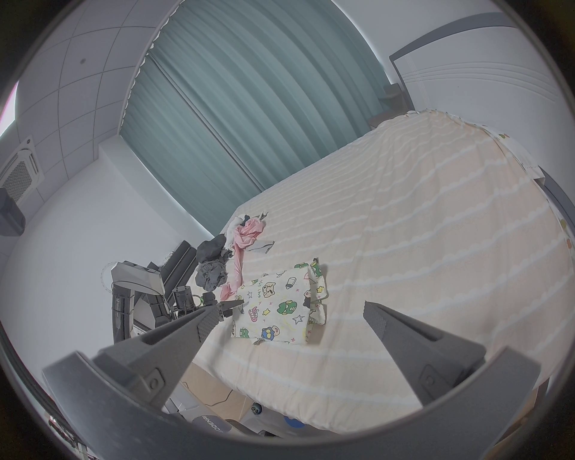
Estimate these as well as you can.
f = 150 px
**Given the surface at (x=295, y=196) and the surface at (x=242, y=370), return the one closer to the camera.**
The surface at (x=242, y=370)

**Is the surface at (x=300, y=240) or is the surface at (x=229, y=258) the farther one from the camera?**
The surface at (x=229, y=258)

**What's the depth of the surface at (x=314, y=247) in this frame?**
517 mm

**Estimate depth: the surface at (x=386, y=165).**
517 mm

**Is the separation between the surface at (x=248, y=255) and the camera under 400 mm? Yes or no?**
No

